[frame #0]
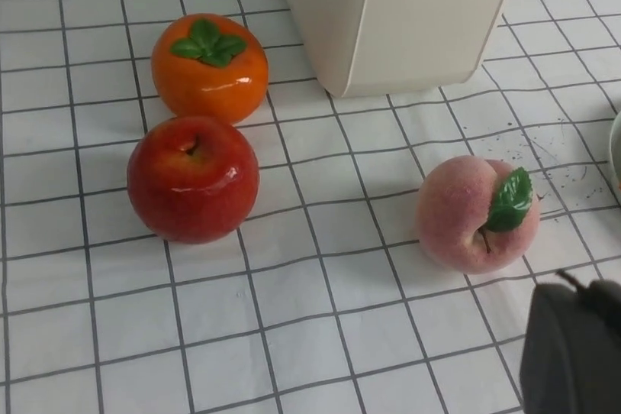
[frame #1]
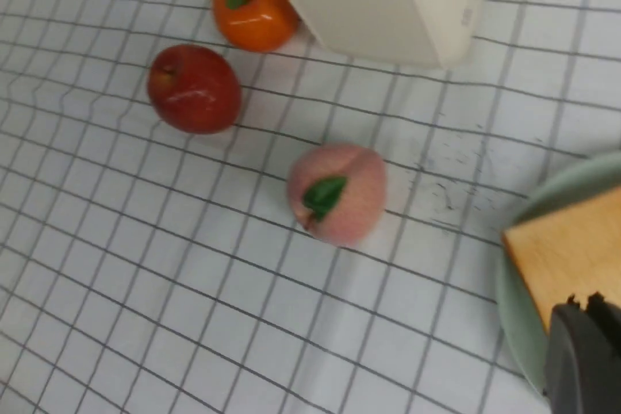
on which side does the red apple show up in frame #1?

left

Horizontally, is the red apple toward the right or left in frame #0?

left

